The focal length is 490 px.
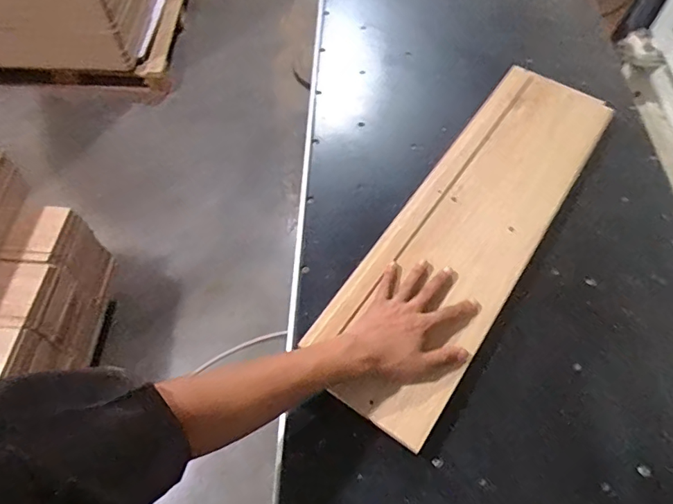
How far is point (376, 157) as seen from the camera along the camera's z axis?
2.707 feet

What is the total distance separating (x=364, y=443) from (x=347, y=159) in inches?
17.95

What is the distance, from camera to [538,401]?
60.3 centimetres

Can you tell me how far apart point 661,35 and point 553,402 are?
1.12 meters

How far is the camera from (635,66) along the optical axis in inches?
51.46

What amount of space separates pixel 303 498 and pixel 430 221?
40.1 centimetres

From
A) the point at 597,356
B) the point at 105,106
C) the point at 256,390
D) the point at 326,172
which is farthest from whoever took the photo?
the point at 105,106

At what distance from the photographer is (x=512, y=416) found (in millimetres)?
594

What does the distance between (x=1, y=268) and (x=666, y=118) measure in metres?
1.72

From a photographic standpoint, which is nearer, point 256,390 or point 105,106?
point 256,390

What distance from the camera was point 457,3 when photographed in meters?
1.02

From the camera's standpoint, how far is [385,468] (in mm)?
549

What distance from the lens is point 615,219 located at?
0.75 metres

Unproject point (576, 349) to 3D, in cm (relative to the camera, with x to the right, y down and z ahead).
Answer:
(31.4, 12.8, 63.6)

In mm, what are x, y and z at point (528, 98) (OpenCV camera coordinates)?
(337, -270, 854)

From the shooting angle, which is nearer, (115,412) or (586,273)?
(115,412)

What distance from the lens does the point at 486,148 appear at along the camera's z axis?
2.575ft

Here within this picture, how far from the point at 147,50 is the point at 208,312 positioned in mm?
1615

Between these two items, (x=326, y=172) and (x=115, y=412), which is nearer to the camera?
(x=115, y=412)

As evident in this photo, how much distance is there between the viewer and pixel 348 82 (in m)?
0.92

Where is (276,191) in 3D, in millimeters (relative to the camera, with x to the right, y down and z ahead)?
(-249, -250, 2008)

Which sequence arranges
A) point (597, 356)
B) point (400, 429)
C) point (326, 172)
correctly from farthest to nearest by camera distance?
point (326, 172) > point (597, 356) > point (400, 429)

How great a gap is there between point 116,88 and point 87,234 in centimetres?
99.9
